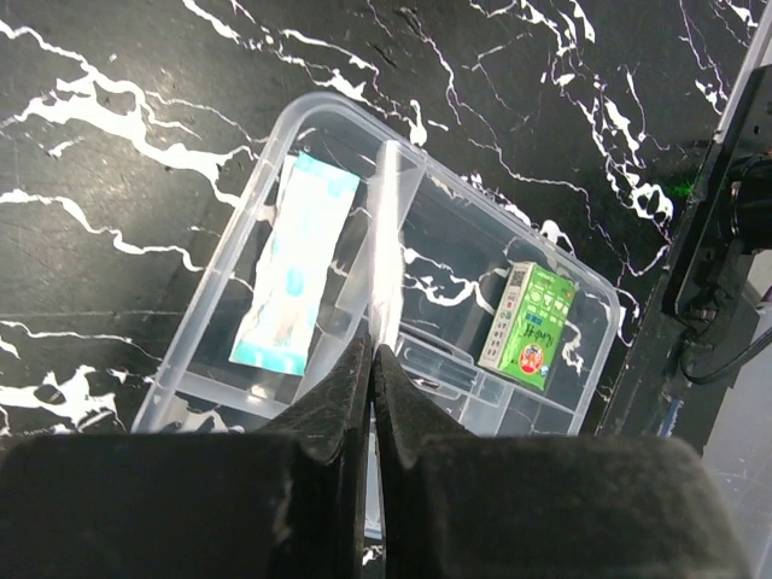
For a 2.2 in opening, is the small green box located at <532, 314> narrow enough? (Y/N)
Y.
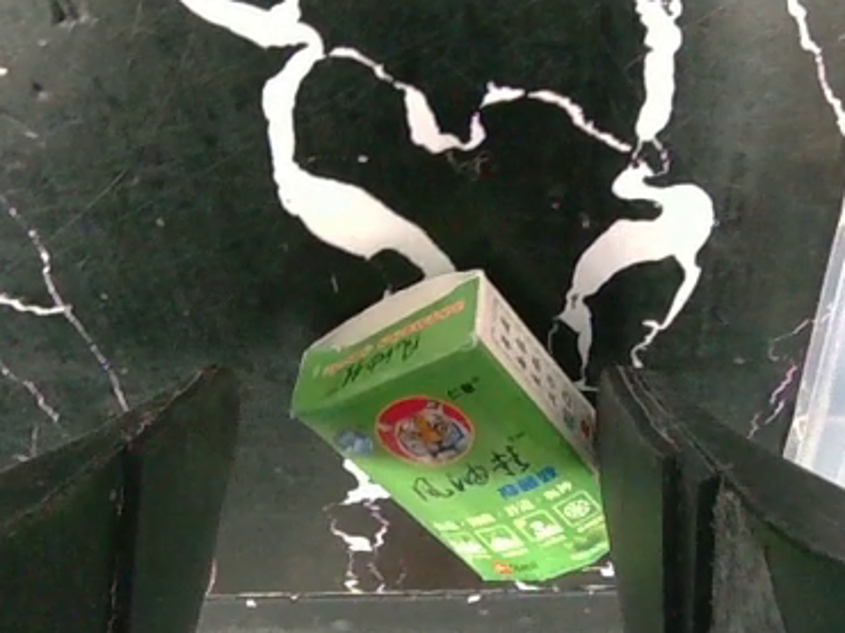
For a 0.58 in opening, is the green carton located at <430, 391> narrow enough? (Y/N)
N.
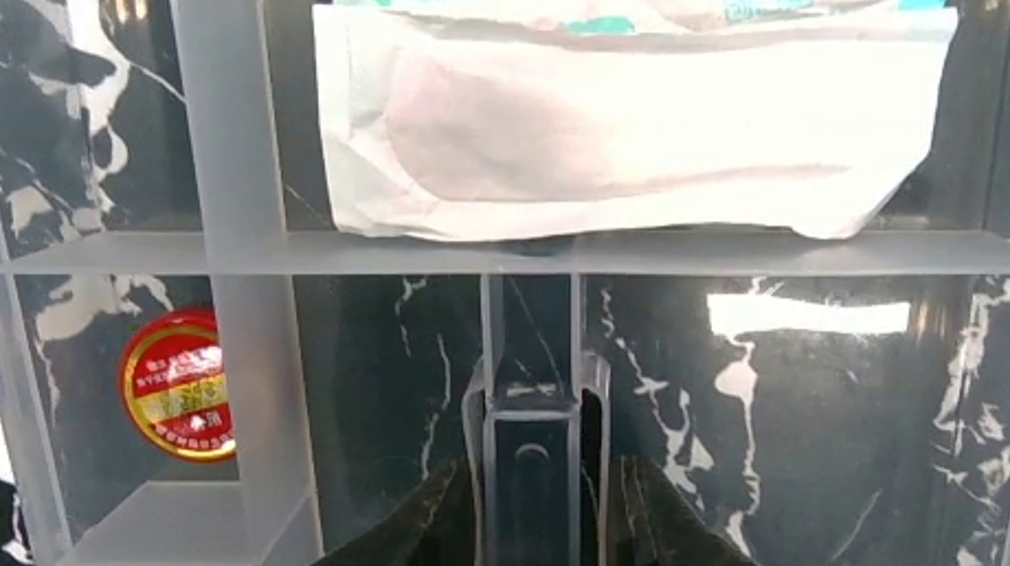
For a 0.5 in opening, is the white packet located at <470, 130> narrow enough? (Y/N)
N.
